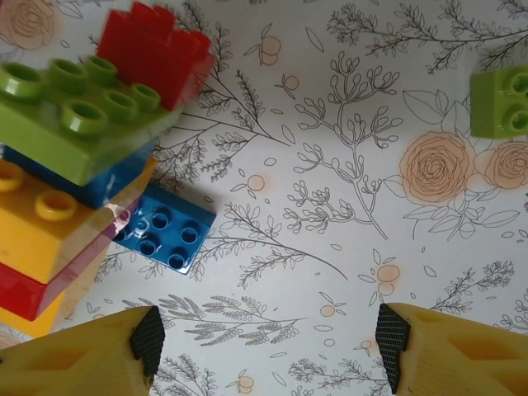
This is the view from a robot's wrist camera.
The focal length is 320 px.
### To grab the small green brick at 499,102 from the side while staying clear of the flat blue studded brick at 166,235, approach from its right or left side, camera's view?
right

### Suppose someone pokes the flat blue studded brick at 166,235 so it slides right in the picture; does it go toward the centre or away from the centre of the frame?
toward the centre

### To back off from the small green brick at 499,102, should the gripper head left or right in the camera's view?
left

